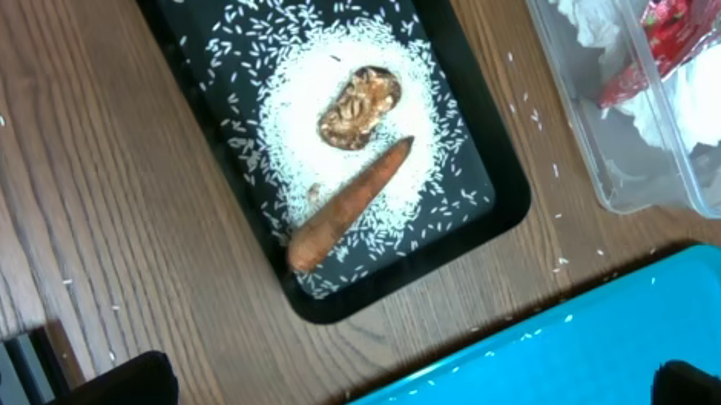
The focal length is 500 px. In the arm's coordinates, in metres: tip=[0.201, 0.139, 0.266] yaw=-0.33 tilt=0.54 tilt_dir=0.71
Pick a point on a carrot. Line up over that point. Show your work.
Carrot: at (324, 230)
Spot straight below the gripper: (307, 254)
Error right in the image: about 0.011 m
Error up in the image: about 0.017 m
Image right, in the arm's axes = (cos(yaw), sin(yaw)) = (cos(-0.33), sin(-0.33)) = (0.946, -0.324)
Image up, in the arm's axes = (-sin(yaw), cos(yaw)) = (0.324, 0.946)
Move = error right * image right + error up * image up = 0.011 * (0.946, -0.324) + 0.017 * (0.324, 0.946) = (0.016, 0.013) m
Goal = tip + move = (0.201, 0.139) + (0.016, 0.013) = (0.217, 0.152) m
Distance to move = sqrt(0.016^2 + 0.013^2) = 0.021 m
Lined up already (within 0.02 m)? 0.021 >= 0.02, so no
